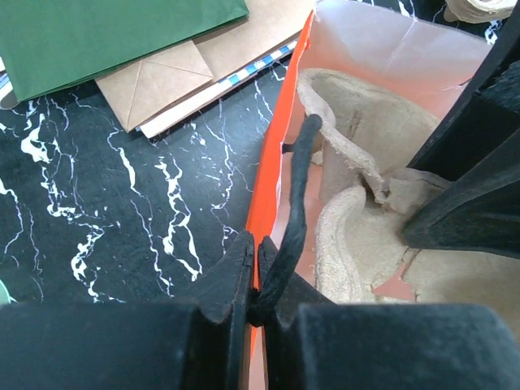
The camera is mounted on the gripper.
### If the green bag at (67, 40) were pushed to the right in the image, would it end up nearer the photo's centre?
yes

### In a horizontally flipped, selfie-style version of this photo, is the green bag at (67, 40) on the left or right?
right

